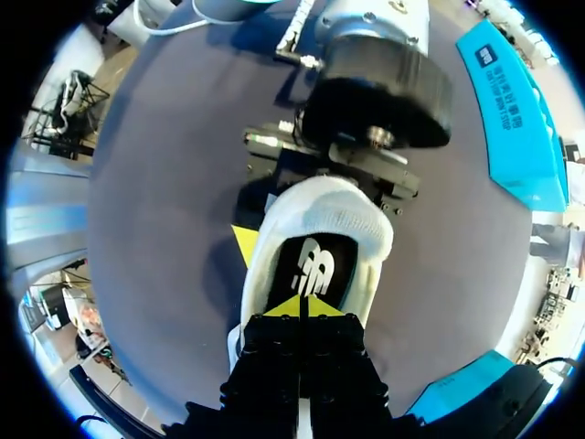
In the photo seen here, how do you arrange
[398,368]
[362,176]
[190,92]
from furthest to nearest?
[398,368] > [190,92] > [362,176]

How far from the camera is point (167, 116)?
0.16m

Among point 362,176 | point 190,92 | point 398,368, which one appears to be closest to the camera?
point 362,176

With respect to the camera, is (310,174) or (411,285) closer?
(310,174)

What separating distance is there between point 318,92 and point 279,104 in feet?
0.41

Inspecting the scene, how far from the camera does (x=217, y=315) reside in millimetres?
178

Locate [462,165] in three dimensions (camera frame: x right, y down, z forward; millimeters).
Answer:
(220, -84, 194)

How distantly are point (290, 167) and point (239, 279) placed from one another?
0.391 ft

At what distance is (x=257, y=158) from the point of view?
12.1cm

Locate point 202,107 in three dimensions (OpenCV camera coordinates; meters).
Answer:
(-0.113, -0.129, 0.160)

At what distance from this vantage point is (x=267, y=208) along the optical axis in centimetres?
12.4

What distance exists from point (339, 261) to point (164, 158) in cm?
20.7

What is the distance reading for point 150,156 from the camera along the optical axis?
158 millimetres

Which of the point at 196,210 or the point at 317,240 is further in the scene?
the point at 196,210

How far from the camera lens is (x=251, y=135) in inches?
4.47

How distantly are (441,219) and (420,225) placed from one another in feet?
0.13

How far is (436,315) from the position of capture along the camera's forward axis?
20.7cm

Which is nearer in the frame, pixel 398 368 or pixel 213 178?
pixel 213 178

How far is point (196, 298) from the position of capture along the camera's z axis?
0.573ft

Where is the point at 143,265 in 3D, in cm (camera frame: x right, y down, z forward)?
(-19.3, 4.9, 16.6)

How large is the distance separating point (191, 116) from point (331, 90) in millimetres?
180

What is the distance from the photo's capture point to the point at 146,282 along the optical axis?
0.548ft

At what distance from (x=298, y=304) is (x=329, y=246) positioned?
50 millimetres
